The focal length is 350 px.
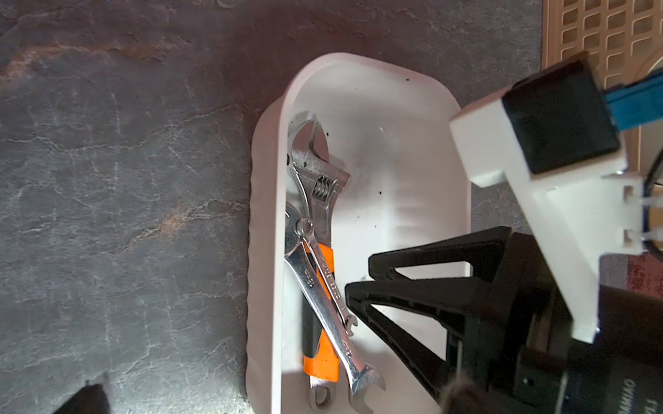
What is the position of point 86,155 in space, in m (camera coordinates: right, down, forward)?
(-0.140, -0.028, 0.181)

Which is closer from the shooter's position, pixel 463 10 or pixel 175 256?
pixel 175 256

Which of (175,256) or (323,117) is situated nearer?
(175,256)

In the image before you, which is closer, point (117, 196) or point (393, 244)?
point (117, 196)

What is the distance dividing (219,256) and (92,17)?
155 millimetres

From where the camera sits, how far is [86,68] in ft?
0.591

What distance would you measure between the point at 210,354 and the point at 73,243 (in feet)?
0.358

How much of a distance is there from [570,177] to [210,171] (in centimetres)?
18.6

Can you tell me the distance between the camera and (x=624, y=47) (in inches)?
16.35

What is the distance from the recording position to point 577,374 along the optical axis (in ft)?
0.519

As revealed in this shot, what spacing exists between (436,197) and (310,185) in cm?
10.5

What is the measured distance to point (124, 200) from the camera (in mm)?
194

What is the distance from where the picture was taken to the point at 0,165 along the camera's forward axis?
0.157m

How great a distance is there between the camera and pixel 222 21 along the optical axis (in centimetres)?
22.9

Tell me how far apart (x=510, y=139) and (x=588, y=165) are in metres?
0.024

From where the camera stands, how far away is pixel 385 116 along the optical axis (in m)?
0.298

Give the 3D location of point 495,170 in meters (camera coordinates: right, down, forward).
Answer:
(0.062, -0.013, 0.148)

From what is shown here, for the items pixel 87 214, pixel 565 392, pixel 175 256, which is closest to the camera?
pixel 565 392

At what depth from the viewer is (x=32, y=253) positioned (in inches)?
6.56

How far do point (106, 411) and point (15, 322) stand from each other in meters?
0.127

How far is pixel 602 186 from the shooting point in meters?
0.145

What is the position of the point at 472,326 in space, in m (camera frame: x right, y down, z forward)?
(0.058, 0.047, 0.161)

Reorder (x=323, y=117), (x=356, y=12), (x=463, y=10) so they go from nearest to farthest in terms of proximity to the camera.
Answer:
(x=323, y=117) → (x=356, y=12) → (x=463, y=10)
